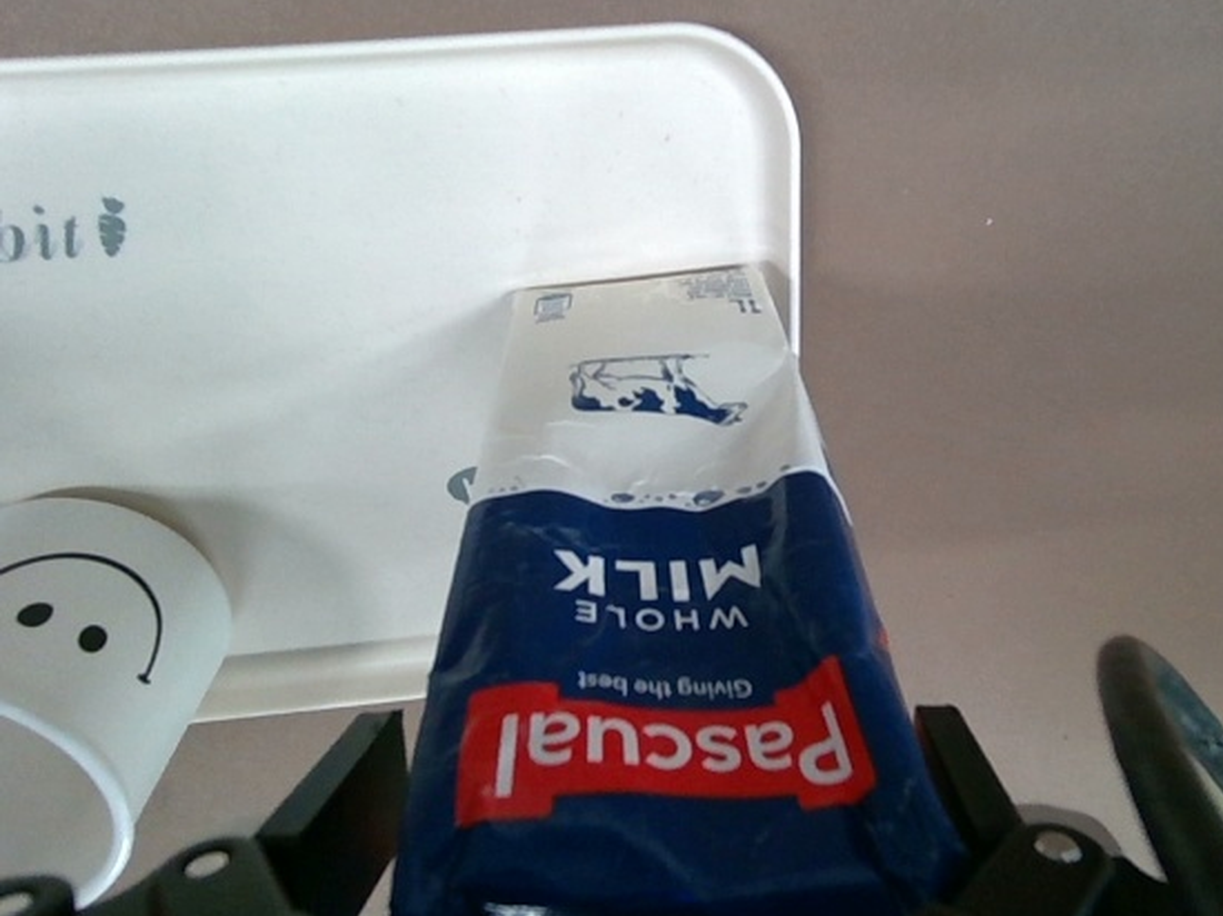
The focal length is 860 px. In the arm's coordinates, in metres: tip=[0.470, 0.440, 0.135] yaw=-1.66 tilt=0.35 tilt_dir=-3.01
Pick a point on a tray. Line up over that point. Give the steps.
Tray: pixel (334, 316)
Where the gripper would land: (645, 407)
Offset right in the image ≈ -0.092 m
Offset up in the image ≈ 0.038 m
Image right, in the arm's axes = (cos(yaw), sin(yaw)) = (cos(-1.66), sin(-1.66)) = (-0.089, -0.996)
Image up, in the arm's axes = (-sin(yaw), cos(yaw)) = (0.996, -0.089)
Move = offset right * image right + offset up * image up = -0.092 * (-0.089, -0.996) + 0.038 * (0.996, -0.089) = (0.046, 0.088) m
Goal = tip + move = (0.470, 0.440) + (0.046, 0.088) = (0.516, 0.528) m
Distance to move = sqrt(0.046^2 + 0.088^2) = 0.099 m
Lined up to begin with (within 0.02 m)? 0.099 >= 0.02, so no
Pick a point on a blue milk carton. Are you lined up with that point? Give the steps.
Blue milk carton: pixel (670, 692)
Where the gripper would land: (645, 407)
Offset right in the image ≈ 0.002 m
Offset up in the image ≈ 0.029 m, after correcting for the viewing angle (in raw pixels, the point is below the landing spot)
Image right, in the arm's axes = (cos(yaw), sin(yaw)) = (cos(-1.66), sin(-1.66)) = (-0.089, -0.996)
Image up, in the arm's axes = (-sin(yaw), cos(yaw)) = (0.996, -0.089)
Move = offset right * image right + offset up * image up = 0.002 * (-0.089, -0.996) + 0.029 * (0.996, -0.089) = (0.029, -0.005) m
Goal = tip + move = (0.470, 0.440) + (0.029, -0.005) = (0.499, 0.435) m
Distance to move = sqrt(0.029^2 + (-0.005)^2) = 0.029 m
Lined up (within 0.02 m)? 0.029 >= 0.02, so no
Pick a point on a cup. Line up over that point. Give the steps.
Cup: pixel (90, 652)
Where the gripper would land: (645, 407)
Offset right in the image ≈ -0.153 m
Offset up in the image ≈ -0.033 m
Image right, in the arm's axes = (cos(yaw), sin(yaw)) = (cos(-1.66), sin(-1.66)) = (-0.089, -0.996)
Image up, in the arm's axes = (-sin(yaw), cos(yaw)) = (0.996, -0.089)
Move = offset right * image right + offset up * image up = -0.153 * (-0.089, -0.996) + (-0.033) * (0.996, -0.089) = (-0.019, 0.155) m
Goal = tip + move = (0.470, 0.440) + (-0.019, 0.155) = (0.451, 0.595) m
Distance to move = sqrt((-0.019)^2 + 0.155^2) = 0.156 m
Lined up to begin with (within 0.02 m)? 0.156 >= 0.02, so no
